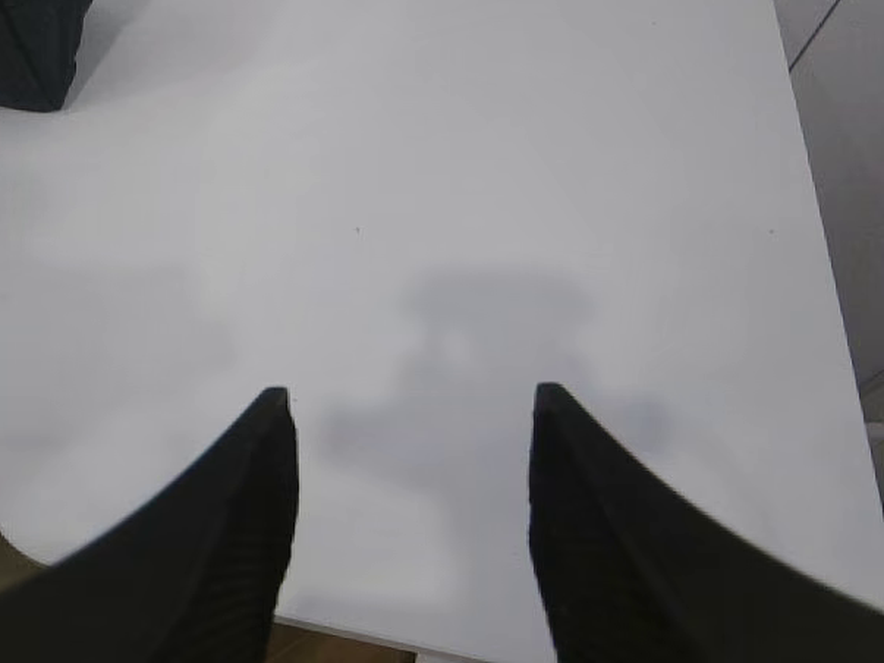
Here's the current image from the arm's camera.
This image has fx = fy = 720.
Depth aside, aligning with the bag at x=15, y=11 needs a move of 20.6 cm left and 4.6 cm up.
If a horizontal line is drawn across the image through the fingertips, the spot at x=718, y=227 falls above it.
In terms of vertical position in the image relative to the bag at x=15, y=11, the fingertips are further down.
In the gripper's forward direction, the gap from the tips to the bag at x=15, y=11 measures 32.1 cm.
